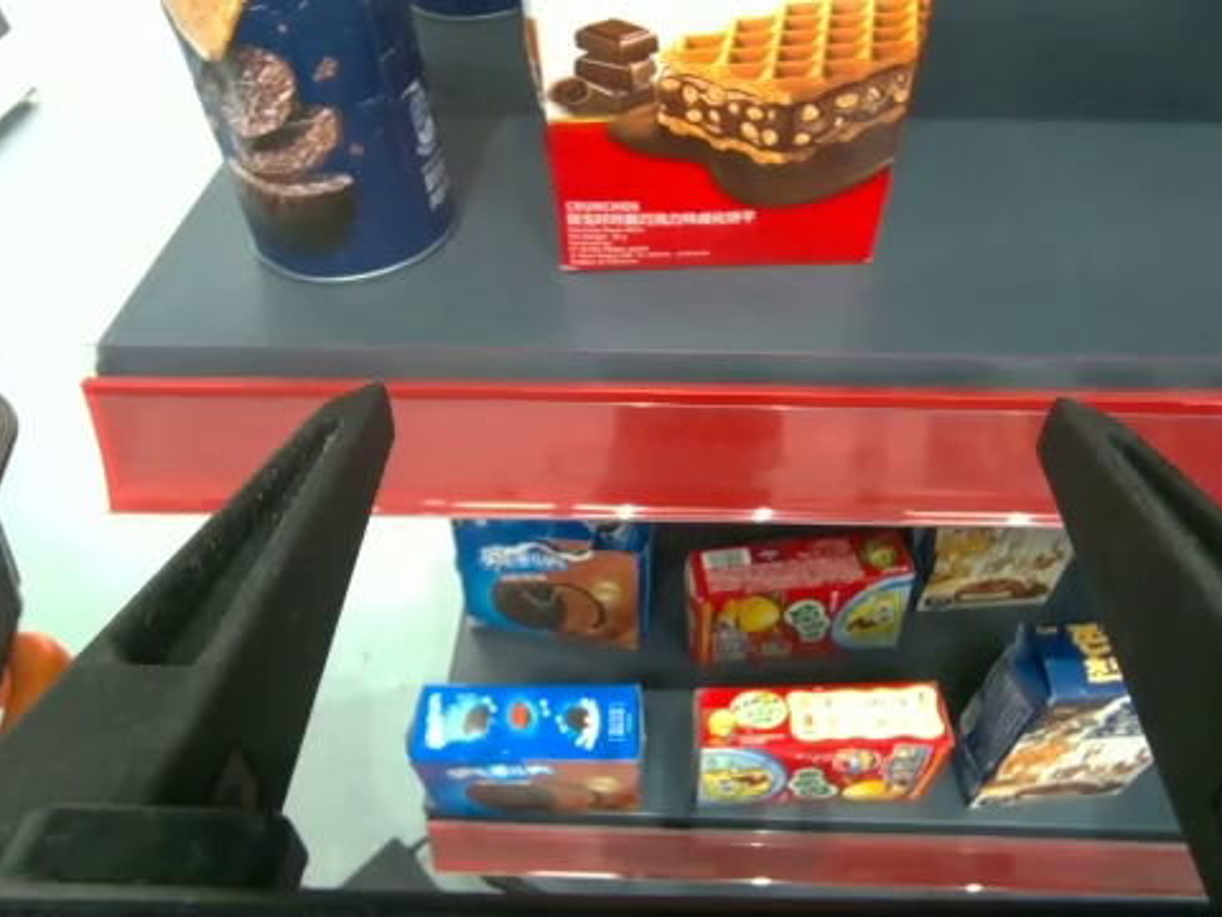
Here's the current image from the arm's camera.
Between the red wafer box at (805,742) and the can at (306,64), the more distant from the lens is the red wafer box.
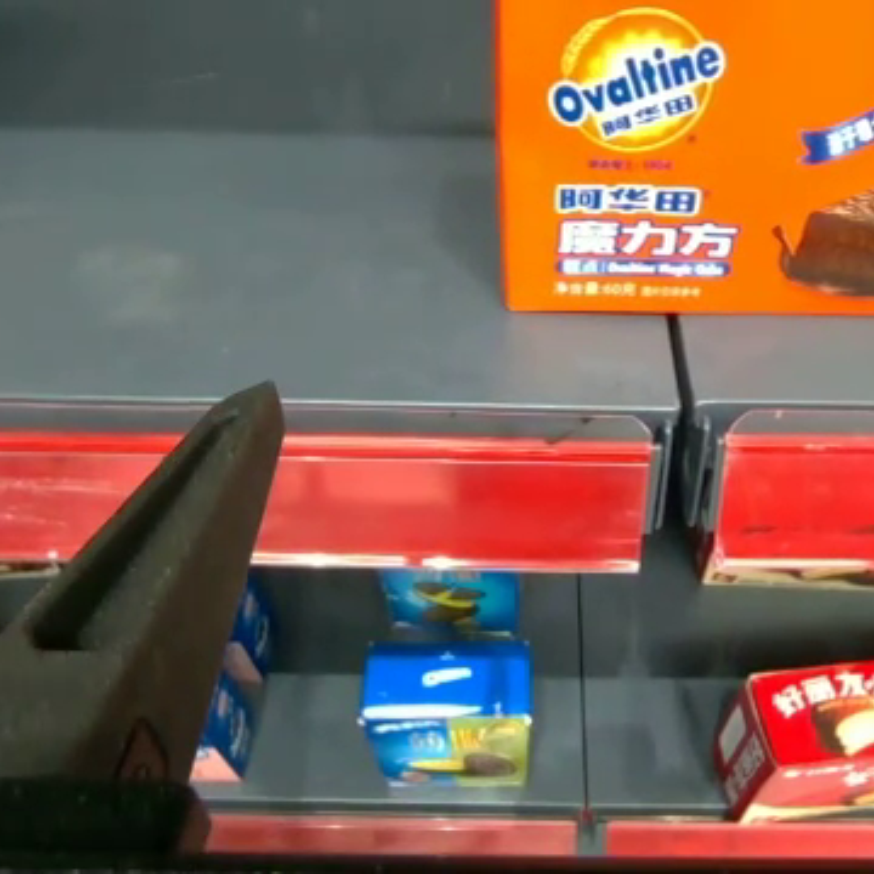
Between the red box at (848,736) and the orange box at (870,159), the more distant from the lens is the red box.
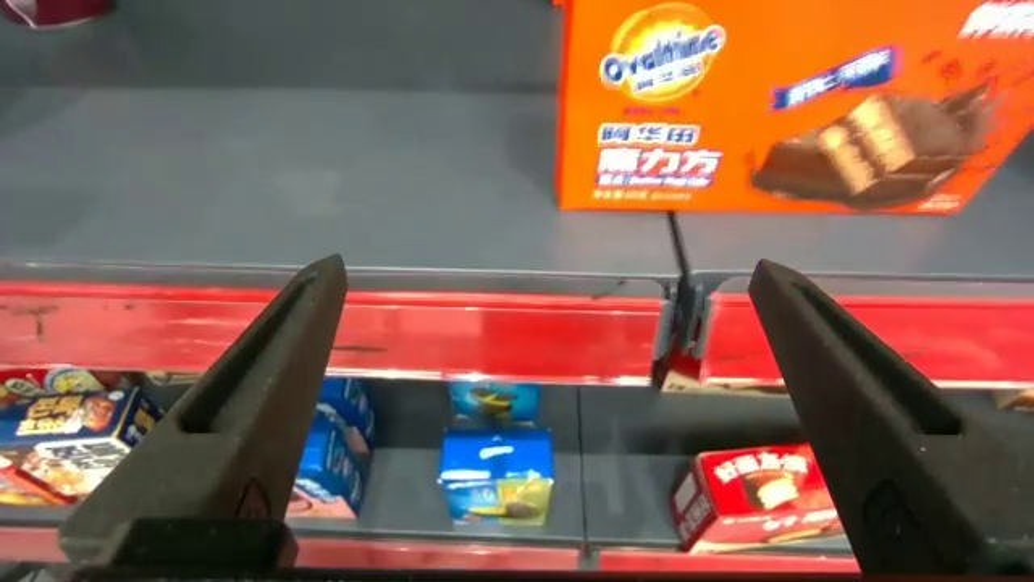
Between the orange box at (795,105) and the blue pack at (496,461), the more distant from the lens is the blue pack.
